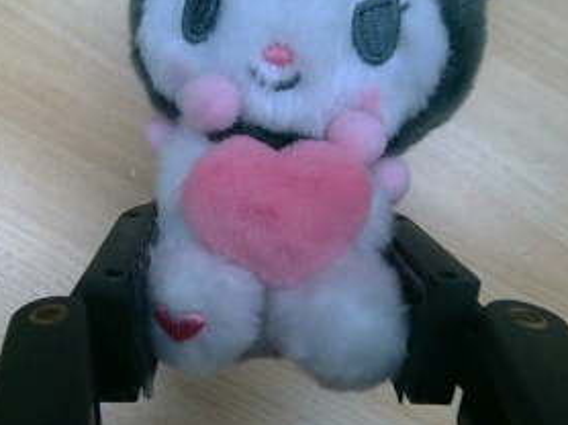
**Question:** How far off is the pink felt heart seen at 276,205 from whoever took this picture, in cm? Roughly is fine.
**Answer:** 6cm

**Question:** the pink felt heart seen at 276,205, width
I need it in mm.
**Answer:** 25mm

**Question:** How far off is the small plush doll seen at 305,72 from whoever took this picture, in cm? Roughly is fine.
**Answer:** 6cm

